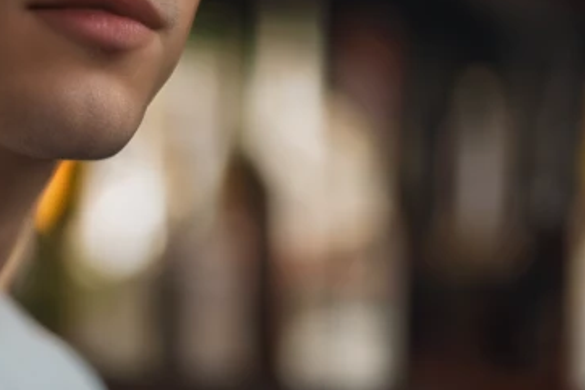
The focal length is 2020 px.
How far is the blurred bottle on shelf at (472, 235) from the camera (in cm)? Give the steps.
Edge pixels: (488, 66), (462, 370)
Actual size: about 29.0 cm
Size in pixels = sqrt((488 - 462)^2 + (370 - 66)^2) = 305 px
Distance from the camera = focal length * actual size / size in pixels = 2020 * 29.0 / 305 = 192.1 cm
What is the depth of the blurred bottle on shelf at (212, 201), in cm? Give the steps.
Edge pixels: (207, 14), (221, 387)
Actual size: about 35.3 cm
Size in pixels = sqrt((221 - 207)^2 + (387 - 14)^2) = 373 px
Distance from the camera = focal length * actual size / size in pixels = 2020 * 35.3 / 373 = 191.2 cm
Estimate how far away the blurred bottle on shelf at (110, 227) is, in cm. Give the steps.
Edge pixels: (153, 107), (153, 371)
Actual size: about 25.4 cm
Size in pixels = 371 - 107 = 264 px
Distance from the camera = focal length * actual size / size in pixels = 2020 * 25.4 / 264 = 194.3 cm
